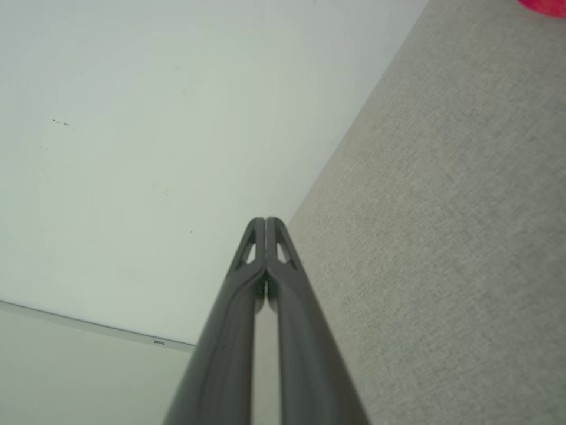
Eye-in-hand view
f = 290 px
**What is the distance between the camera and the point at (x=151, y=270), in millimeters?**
860

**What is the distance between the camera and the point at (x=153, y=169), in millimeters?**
657

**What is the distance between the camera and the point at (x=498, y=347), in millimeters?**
142

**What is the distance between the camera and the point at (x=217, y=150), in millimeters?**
636

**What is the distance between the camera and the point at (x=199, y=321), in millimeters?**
1021

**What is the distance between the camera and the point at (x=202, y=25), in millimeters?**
494

